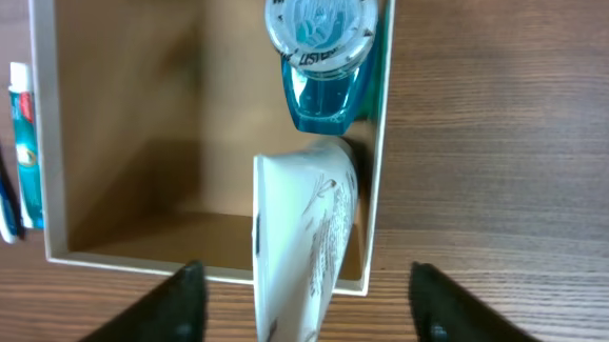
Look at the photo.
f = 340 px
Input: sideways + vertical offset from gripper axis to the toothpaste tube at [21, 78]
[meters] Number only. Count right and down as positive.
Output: [-0.234, -0.013]
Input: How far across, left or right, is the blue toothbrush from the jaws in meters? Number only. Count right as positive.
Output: -0.279
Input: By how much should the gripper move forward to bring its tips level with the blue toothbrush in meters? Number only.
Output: 0.176
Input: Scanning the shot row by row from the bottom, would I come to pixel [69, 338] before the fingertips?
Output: yes
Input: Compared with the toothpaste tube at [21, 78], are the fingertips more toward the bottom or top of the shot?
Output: bottom
